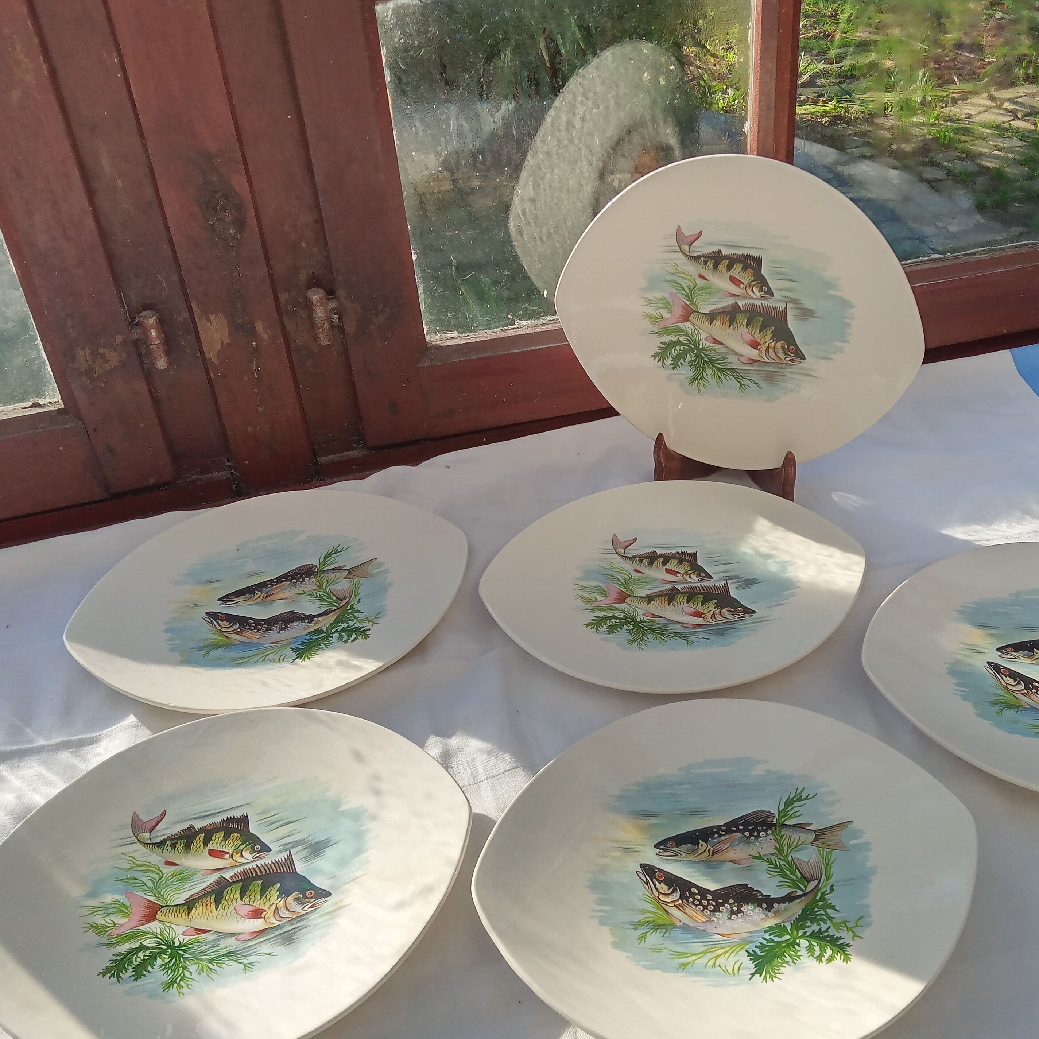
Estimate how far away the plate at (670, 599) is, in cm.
78.0
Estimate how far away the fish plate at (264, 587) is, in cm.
77.8
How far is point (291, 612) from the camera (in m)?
0.768
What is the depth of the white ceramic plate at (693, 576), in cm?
78.0
